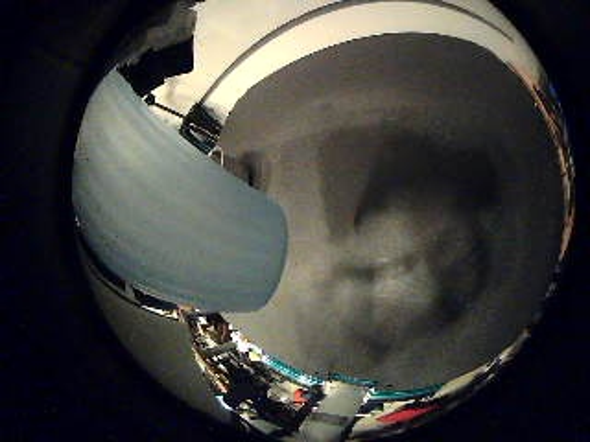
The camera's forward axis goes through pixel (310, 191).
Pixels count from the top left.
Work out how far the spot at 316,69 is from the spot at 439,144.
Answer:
About 0.389 meters.
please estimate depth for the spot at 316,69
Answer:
The spot at 316,69 sits about 0.331 meters away.
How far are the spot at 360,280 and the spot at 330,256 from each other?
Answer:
Best guess: 0.053 meters.
